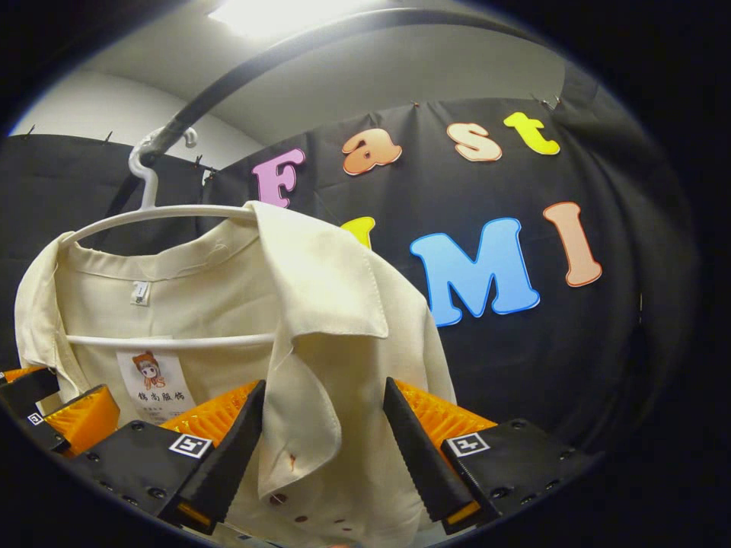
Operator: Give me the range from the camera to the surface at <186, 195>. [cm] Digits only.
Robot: 91.0
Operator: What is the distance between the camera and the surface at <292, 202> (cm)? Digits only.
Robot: 85.4
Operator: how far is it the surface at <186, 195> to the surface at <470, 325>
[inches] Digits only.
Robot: 52.3
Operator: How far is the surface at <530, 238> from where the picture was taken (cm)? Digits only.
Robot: 57.9
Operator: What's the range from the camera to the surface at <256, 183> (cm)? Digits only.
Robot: 93.6
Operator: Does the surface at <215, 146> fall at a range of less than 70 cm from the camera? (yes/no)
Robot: No
